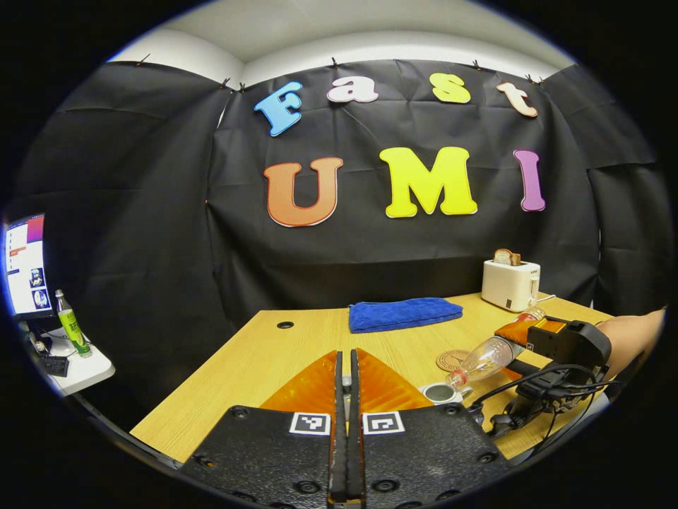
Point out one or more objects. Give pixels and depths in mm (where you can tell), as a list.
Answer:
- white toaster (511, 283): 532 mm
- bare forearm (633, 332)
- folded blue towel (402, 313): 614 mm

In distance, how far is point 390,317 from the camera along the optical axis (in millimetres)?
598

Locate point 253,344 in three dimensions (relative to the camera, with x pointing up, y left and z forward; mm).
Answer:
(-262, 224, 511)

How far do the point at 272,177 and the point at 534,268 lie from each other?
976 mm

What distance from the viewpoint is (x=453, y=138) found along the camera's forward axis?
0.703 metres

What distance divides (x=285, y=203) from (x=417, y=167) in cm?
50.6

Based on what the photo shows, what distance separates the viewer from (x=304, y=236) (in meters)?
0.786

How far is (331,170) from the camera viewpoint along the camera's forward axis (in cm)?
78.6

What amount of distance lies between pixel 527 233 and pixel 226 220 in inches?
47.06

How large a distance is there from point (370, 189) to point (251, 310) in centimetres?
68.9

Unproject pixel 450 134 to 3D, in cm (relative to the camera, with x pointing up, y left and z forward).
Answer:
(54.8, -44.1, 70.4)

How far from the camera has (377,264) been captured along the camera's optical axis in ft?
2.479

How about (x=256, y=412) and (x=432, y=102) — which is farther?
(x=432, y=102)

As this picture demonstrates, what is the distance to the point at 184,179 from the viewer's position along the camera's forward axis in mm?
674

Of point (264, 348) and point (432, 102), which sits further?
point (432, 102)

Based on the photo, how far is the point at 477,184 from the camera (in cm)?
69.6

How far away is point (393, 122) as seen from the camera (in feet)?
2.424

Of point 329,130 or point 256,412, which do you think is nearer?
point 256,412
